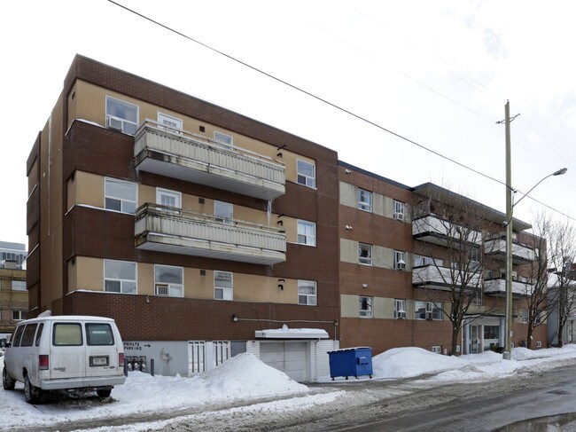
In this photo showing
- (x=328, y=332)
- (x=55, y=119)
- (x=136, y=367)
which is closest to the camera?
(x=136, y=367)

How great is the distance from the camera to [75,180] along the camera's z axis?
19.0 metres

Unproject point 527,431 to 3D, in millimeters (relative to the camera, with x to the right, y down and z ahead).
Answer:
(4306, 3869, 9891)

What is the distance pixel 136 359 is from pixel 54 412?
6.94m

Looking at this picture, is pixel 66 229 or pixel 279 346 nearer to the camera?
pixel 66 229

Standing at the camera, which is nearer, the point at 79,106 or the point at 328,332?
the point at 79,106

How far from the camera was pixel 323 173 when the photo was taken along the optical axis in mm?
28188

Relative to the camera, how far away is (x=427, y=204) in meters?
33.8

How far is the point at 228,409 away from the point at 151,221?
8536 mm

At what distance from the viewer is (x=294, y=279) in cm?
2580

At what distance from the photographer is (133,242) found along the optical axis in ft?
65.1

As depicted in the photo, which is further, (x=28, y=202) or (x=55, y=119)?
(x=28, y=202)

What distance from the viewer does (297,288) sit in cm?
2591

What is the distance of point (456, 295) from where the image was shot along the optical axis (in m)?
34.0

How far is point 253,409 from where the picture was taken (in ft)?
40.6

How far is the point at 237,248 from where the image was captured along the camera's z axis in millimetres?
21766

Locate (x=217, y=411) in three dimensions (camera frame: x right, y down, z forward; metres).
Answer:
(-1.57, 4.34, 12.25)

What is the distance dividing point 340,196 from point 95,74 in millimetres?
14350

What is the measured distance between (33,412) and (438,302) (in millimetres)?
27571

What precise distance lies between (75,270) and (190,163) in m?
5.55

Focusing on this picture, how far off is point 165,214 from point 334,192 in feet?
37.7

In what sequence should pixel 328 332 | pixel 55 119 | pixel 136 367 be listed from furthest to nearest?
pixel 328 332, pixel 55 119, pixel 136 367

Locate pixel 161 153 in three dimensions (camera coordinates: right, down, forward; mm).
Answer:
(-4512, -2248, 19672)
